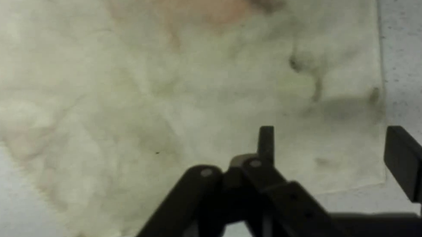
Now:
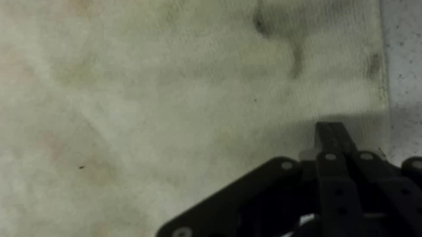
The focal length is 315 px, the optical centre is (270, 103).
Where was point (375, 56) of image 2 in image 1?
[376, 88]
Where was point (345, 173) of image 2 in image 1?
on the gripper
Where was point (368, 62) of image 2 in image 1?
[370, 93]
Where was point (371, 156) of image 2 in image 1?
on the gripper
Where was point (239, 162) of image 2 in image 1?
hidden
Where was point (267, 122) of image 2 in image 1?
[292, 130]
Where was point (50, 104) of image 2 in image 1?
[143, 108]
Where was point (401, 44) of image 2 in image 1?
[396, 81]
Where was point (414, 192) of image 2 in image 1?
on the gripper
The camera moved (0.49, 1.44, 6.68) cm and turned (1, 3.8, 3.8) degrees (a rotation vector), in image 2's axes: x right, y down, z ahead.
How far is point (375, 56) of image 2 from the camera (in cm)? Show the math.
Same point in image 1: (376, 88)
Lens distortion: small
Corrected for the turn = (376, 88) rotated by (-1, -3.8, -3.8) degrees = (352, 88)
Parallax in y = 88 − 56 = 32 px
Pixels from centre = 88 − 103 = -15 px
Depth = (focal length × move down − pixels from centre × move ahead) ÷ parallax = (315 × 1.44 − (-15) × 6.68) ÷ 32 = (453.6 − (-100.2)) ÷ 32 = 553.8 ÷ 32 = 17.3 cm
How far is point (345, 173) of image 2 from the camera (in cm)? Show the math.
Same point in image 1: it moves with the camera, so can't triangulate
Estimated depth ≈ 11.5 cm
